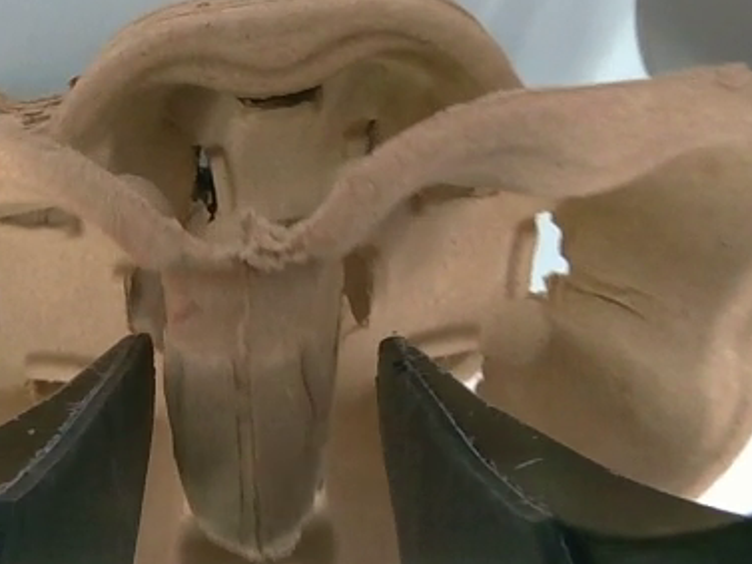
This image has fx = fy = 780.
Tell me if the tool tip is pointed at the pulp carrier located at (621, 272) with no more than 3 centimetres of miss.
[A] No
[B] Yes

A

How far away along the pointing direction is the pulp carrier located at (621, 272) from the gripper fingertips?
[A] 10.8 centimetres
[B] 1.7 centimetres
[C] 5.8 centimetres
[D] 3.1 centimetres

B

